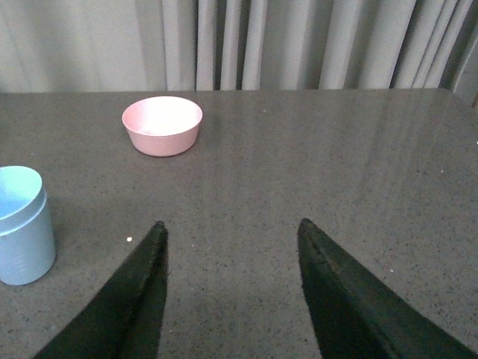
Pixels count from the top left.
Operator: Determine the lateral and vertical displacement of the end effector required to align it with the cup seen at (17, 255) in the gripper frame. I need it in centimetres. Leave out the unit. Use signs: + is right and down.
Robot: [-17.0, 16.8]
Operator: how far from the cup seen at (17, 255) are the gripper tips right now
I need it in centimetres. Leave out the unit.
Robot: 28.1
